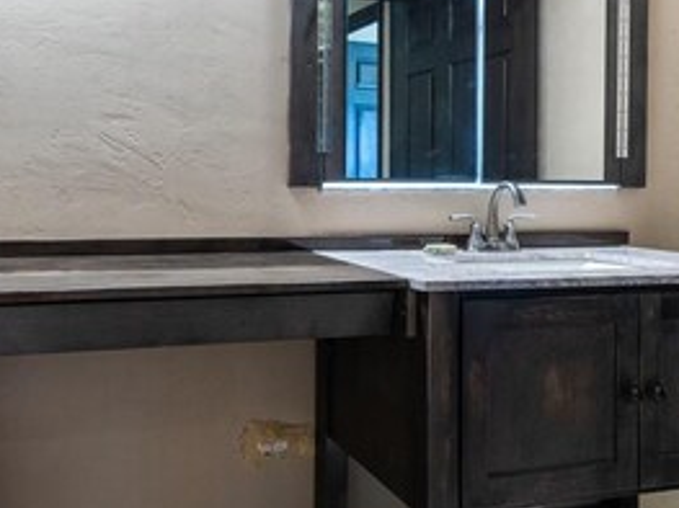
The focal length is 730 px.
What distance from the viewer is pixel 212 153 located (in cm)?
176

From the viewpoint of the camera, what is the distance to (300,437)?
1.93m

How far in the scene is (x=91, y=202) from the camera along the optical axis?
1.65 m

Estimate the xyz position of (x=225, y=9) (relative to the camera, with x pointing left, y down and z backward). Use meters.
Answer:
(0.29, -0.61, -1.74)

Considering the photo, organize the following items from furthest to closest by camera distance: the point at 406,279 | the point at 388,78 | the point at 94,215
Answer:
1. the point at 388,78
2. the point at 94,215
3. the point at 406,279

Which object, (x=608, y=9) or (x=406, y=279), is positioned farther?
(x=608, y=9)

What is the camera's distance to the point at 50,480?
5.54 feet

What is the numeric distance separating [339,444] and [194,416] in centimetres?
36

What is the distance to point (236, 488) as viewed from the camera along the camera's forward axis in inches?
74.1

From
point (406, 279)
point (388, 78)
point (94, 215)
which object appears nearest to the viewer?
point (406, 279)

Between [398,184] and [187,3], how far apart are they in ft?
2.38

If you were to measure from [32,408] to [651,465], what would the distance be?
1314 millimetres

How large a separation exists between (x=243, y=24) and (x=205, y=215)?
49cm

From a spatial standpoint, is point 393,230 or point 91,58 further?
point 393,230

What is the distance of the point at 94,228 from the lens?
65.1 inches

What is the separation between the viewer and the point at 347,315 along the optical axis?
140 centimetres

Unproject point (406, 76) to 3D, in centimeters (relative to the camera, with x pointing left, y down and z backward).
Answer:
(-17, -48, -198)

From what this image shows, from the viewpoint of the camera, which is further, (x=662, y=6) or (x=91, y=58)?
(x=662, y=6)

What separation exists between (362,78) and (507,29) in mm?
472

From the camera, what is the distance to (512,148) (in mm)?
2129

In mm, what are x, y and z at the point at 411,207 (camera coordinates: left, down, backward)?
(-177, -131, -2000)

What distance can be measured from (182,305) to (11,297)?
288mm

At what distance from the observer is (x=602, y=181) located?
2.24 metres
